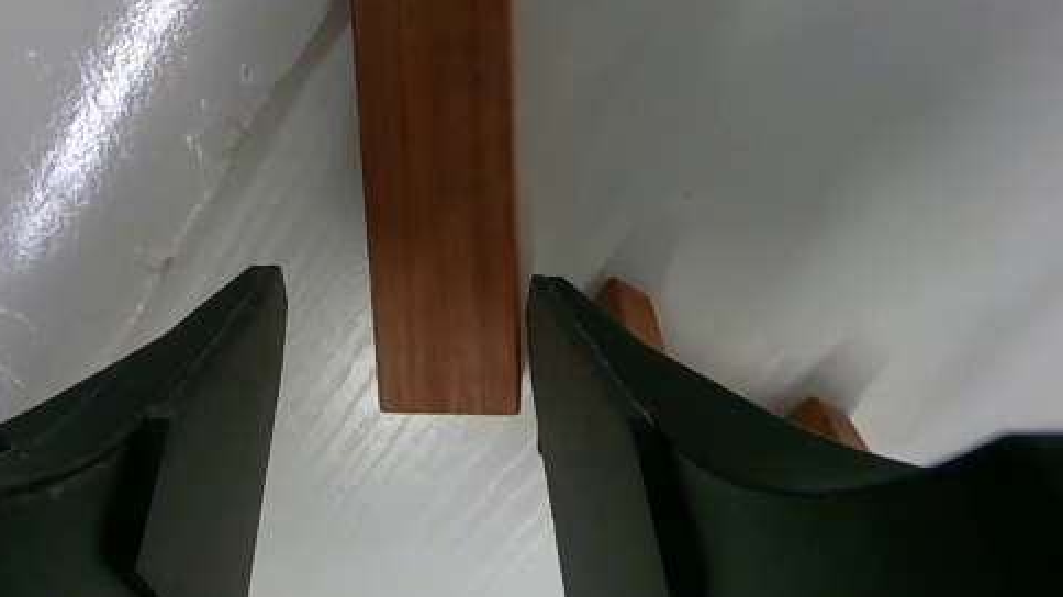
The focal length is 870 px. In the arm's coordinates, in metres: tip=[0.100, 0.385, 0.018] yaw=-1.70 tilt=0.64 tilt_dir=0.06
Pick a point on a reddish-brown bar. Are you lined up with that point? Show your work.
Reddish-brown bar: at (435, 218)
Where the gripper would land if it went straight down: (413, 264)
Error right in the image ≈ 0.005 m
Error up in the image ≈ 0.010 m
Image right, in the arm's axes = (cos(yaw), sin(yaw)) = (cos(-1.70), sin(-1.70)) = (-0.129, -0.992)
Image up, in the arm's axes = (-sin(yaw), cos(yaw)) = (0.992, -0.129)
Move = error right · image right + error up · image up = 0.005 · (-0.129, -0.992) + 0.010 · (0.992, -0.129) = (0.009, -0.006) m
New position = tip + move = (0.100, 0.385) + (0.009, -0.006) = (0.109, 0.379) m
Length of the move = √(0.009² + (-0.006)²) = 0.011 m
Lined up (within 0.02 m)? 0.011 < 0.02, so yes
